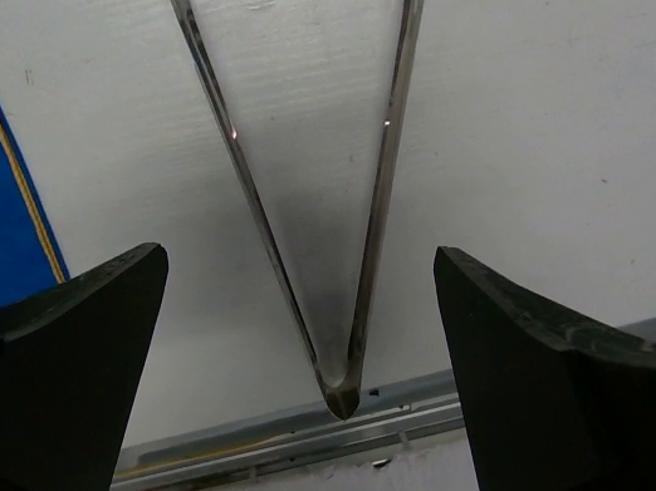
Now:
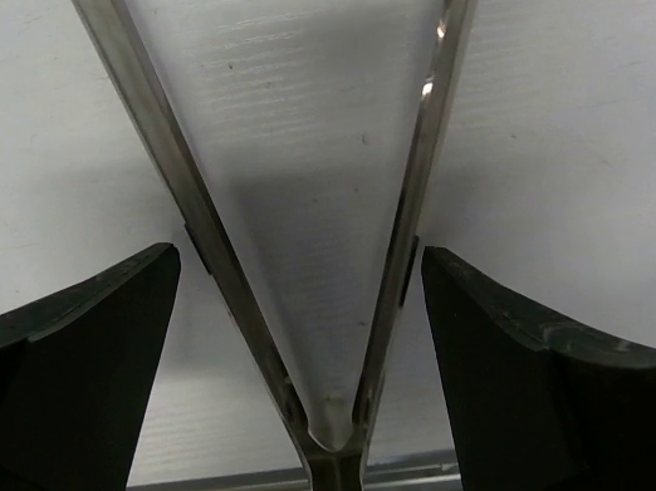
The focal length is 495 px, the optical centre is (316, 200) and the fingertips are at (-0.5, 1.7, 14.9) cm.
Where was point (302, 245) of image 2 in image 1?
[313, 228]
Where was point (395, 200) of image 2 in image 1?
[369, 197]
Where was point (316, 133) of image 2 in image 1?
[322, 156]
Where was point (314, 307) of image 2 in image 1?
[320, 272]
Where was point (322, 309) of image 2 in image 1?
[324, 273]
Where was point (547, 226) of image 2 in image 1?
[462, 212]
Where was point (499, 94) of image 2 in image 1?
[426, 130]
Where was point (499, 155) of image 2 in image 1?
[429, 167]
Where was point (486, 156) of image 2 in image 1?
[422, 168]
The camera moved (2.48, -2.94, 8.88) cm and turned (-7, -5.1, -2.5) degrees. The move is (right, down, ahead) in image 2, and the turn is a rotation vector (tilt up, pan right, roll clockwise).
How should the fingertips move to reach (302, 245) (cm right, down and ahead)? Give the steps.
Match in image 1: (313, 228)
Lens distortion: small
Without the rotation = (313, 228) rotated by (7, 5.1, 2.5) degrees = (357, 168)
Shift in y = 168 - 245 = -77 px
Pixels from centre = 168 - 200 = -32 px
Depth = (focal length * move down - pixels from centre * move ahead) / shift = (495 * (-2.94) - (-32) * 8.88) / (-77) = (-1455.3 - (-284.16)) / (-77) = -1171.14 / (-77) = 15.2 cm
Right of the camera = (x - centre x) * depth / focal length = (302 - 316) * 15.2 / 495 = -0.4 cm
Down from the camera = (y - centre y) * depth / focal length = (245 - 200) * 15.2 / 495 = 1.4 cm
From the fingertips = (right, down, depth) - fingertips = (-0.4, 1.4, 15.2) - (-0.5, 1.7, 14.9) = (0.1, -0.3, 0.3) cm
Is that point where the fingertips would close? yes
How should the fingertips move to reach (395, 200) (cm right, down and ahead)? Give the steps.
Match in image 1: (369, 197)
Lens distortion: small
Without the rotation = (369, 197) rotated by (7, 5.1, 2.5) degrees = (416, 139)
Shift in y = 139 - 200 = -61 px
Pixels from centre = 139 - 200 = -61 px
Depth = (focal length * move down - pixels from centre * move ahead) / shift = (495 * (-2.94) - (-61) * 8.88) / (-61) = (-1455.3 - (-541.68)) / (-61) = -913.62 / (-61) = 15.0 cm
Right of the camera = (x - centre x) * depth / focal length = (395 - 316) * 15.0 / 495 = 2.4 cm
Down from the camera = (y - centre y) * depth / focal length = (200 - 200) * 15.0 / 495 = 0.0 cm
From the fingertips = (right, down, depth) - fingertips = (2.4, 0.0, 15.0) - (-0.5, 1.7, 14.9) = (2.9, -1.7, 0.1) cm
Is that point where the fingertips would close? maybe
